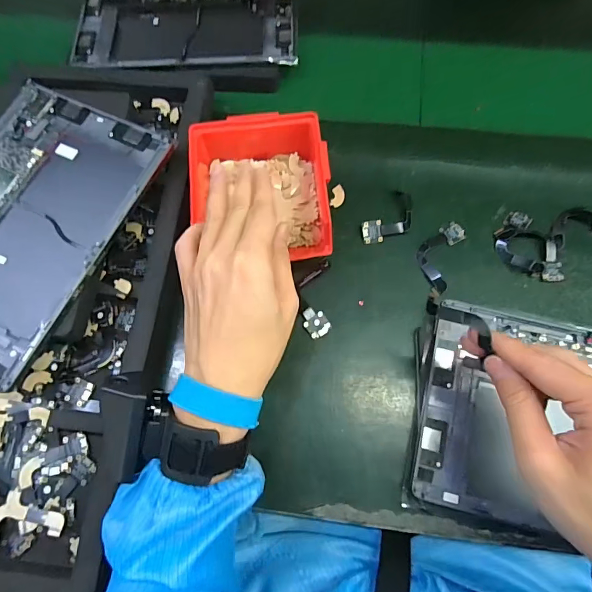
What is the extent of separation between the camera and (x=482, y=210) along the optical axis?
41.0 cm

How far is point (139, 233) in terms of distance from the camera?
1.317 ft

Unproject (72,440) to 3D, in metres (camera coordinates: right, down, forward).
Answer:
(-0.190, 0.123, 0.347)

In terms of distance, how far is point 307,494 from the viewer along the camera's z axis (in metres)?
0.338

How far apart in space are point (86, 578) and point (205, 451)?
0.511 ft

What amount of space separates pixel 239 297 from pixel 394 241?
21.0cm

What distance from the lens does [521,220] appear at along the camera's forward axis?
40.3 cm

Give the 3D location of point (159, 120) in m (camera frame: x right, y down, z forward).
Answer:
(-0.146, -0.187, 0.437)

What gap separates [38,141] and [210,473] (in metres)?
0.344

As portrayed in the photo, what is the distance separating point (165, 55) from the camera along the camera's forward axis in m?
0.463

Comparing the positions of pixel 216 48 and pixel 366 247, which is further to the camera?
pixel 216 48

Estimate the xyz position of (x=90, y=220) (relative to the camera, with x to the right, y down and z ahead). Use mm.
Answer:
(-181, -67, 360)

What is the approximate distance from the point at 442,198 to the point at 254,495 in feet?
1.065

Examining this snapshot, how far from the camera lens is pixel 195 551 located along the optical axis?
0.805 feet

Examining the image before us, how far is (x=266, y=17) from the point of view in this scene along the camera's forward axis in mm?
482

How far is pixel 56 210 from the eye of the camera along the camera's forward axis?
366mm

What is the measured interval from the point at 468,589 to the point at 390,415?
0.703 ft

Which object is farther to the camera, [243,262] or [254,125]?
[254,125]

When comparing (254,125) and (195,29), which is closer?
(254,125)

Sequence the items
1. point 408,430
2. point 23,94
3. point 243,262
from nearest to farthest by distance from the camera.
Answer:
point 243,262
point 408,430
point 23,94

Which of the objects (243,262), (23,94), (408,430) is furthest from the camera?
(23,94)

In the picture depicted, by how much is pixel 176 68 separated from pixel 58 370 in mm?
342

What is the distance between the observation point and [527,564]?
0.438m
